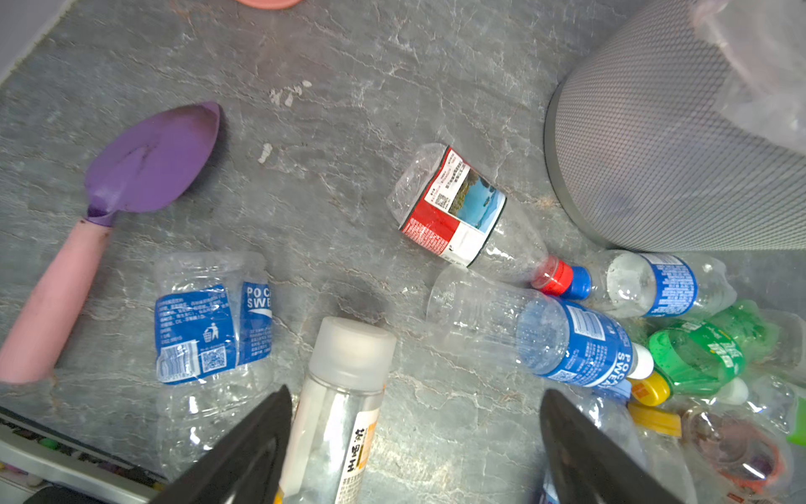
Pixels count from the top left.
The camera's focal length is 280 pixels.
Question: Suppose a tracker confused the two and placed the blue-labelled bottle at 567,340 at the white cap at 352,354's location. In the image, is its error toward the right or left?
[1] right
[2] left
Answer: 2

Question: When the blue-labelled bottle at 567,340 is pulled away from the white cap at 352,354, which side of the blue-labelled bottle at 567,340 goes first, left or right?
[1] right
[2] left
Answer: 1

